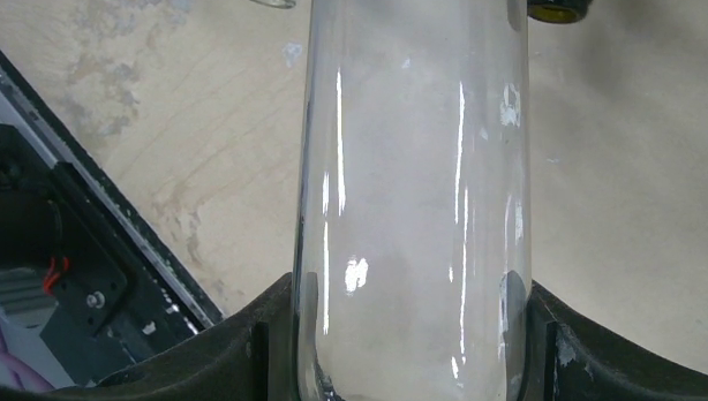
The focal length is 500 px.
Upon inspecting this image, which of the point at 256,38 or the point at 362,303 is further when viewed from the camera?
the point at 256,38

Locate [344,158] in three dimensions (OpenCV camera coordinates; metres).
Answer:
(-0.002, -0.010, 0.119)

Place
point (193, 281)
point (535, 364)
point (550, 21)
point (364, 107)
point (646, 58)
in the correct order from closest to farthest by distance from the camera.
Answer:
point (535, 364) < point (364, 107) < point (550, 21) < point (646, 58) < point (193, 281)

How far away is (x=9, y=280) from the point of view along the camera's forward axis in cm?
47.4

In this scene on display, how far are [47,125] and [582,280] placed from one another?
45.2 centimetres

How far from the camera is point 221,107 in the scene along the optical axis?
1.251 ft

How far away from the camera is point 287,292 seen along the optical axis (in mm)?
125

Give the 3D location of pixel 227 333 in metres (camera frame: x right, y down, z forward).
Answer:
(-0.024, 0.026, 0.098)

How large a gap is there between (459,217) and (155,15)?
0.37m

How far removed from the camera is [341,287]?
11.5 cm

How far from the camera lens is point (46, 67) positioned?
467 millimetres

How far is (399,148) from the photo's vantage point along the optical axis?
11.7cm

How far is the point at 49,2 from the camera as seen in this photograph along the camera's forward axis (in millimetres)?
465

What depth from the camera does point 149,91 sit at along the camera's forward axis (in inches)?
16.26

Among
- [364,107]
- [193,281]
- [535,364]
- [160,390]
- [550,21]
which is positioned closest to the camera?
[160,390]

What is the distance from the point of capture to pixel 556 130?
27.5 centimetres

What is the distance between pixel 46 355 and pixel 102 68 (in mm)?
253

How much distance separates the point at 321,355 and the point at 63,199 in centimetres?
40.0

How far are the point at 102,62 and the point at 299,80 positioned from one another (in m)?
0.19

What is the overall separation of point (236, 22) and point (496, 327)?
1.073 ft

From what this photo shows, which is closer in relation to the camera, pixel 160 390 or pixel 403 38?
pixel 160 390

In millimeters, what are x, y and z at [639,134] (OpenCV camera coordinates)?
(154, -36, 256)

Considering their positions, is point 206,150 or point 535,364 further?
point 206,150
